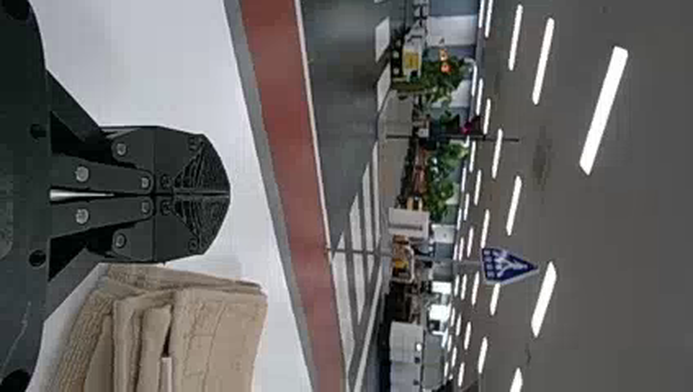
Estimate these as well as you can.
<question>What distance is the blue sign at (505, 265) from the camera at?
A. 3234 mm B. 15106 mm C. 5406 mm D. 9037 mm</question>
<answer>A</answer>
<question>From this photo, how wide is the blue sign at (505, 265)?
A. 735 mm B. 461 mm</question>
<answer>B</answer>
